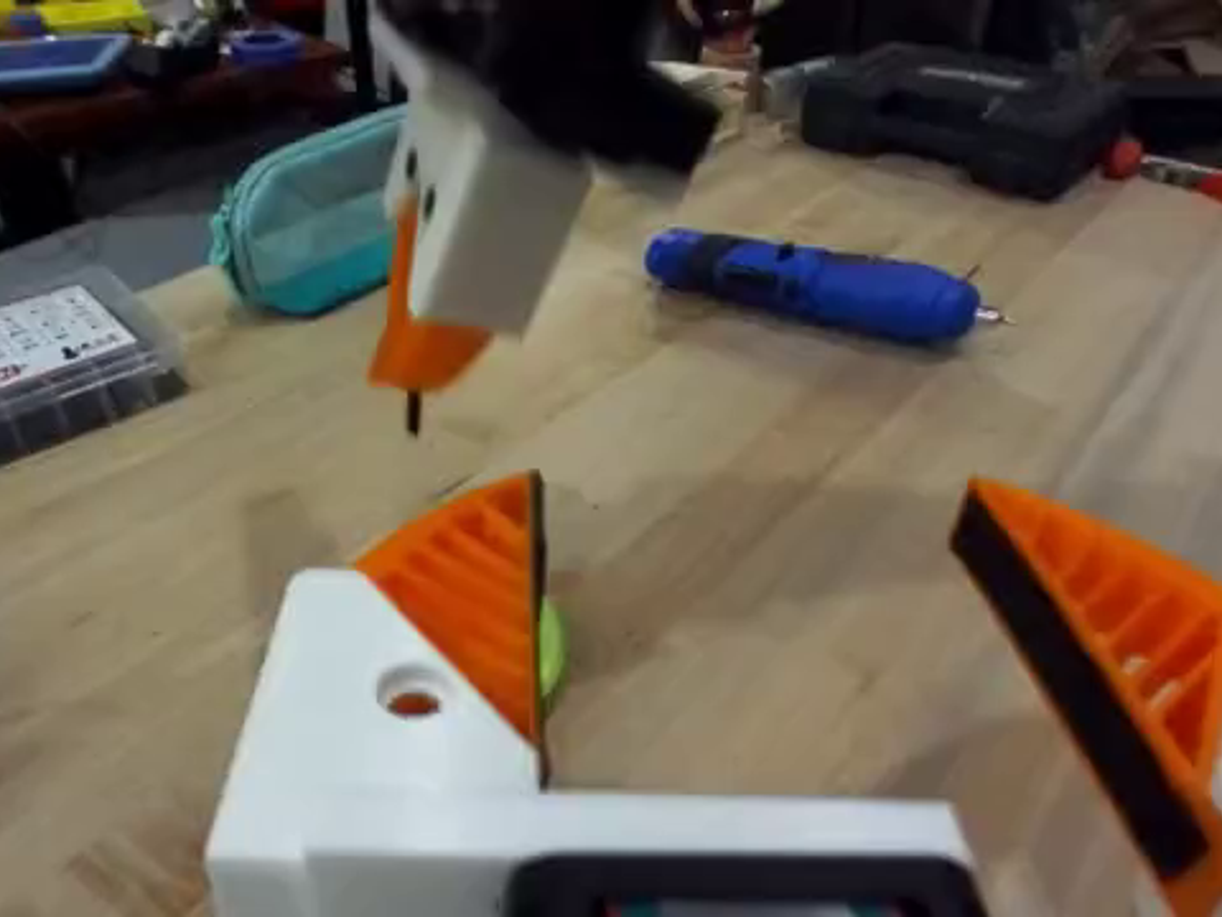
Operator: Tell me how long the black tool case is, end to end. [m]
Robot: 0.260
Operator: So which is further, the teal pouch or the black tool case?
Robot: black tool case
Operator: Distance from the teal pouch at column 311, row 217 to the black tool case at column 958, row 115? [m]
Robot: 0.541
